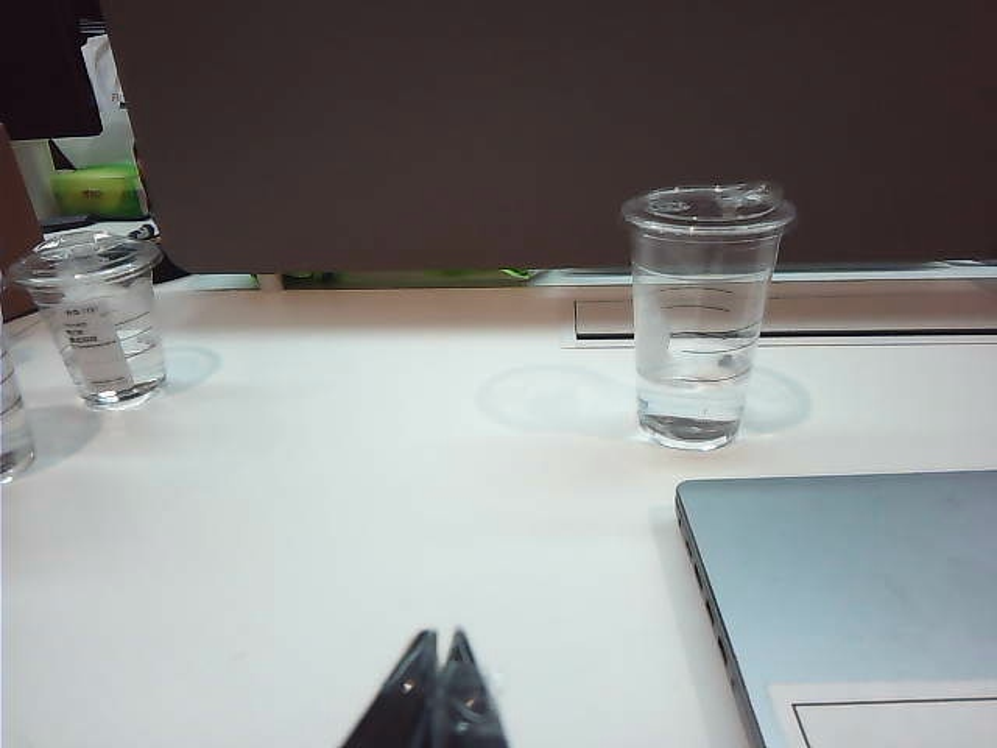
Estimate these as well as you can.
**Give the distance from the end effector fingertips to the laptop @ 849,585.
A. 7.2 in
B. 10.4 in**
B. 10.4 in

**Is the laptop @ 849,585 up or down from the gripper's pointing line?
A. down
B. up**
A. down

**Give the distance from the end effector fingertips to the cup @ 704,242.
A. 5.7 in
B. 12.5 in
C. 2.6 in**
B. 12.5 in

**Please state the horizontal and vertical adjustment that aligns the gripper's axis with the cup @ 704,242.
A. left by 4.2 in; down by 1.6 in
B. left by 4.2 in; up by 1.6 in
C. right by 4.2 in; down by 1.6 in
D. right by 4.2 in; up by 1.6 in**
C. right by 4.2 in; down by 1.6 in

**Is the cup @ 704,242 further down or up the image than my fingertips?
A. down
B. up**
B. up

